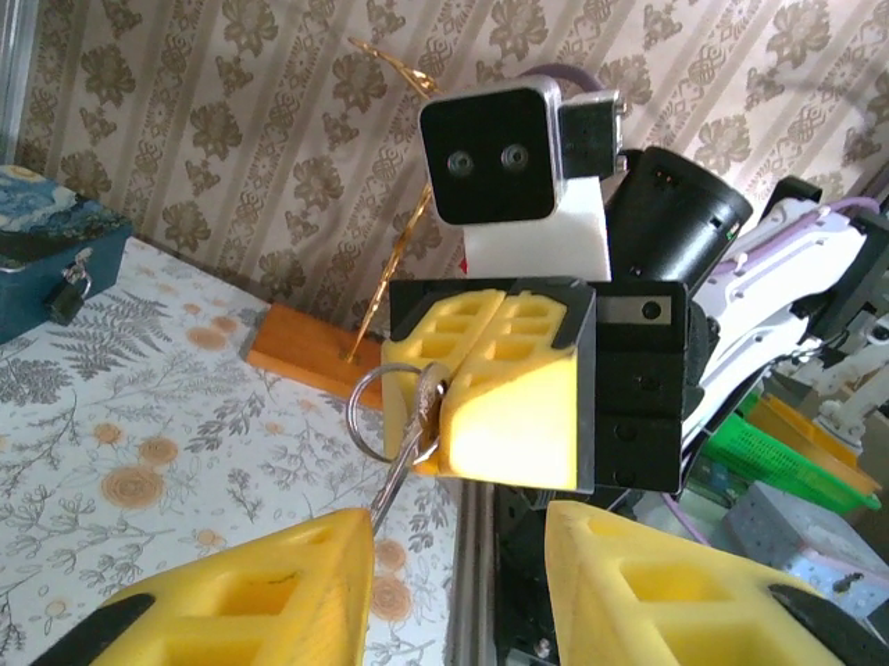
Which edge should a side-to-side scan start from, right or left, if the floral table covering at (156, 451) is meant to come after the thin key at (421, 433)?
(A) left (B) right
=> B
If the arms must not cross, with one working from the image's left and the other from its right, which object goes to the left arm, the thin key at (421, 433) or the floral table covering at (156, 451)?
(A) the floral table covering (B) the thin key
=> A
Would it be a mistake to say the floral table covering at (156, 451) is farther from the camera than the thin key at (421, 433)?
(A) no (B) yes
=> A
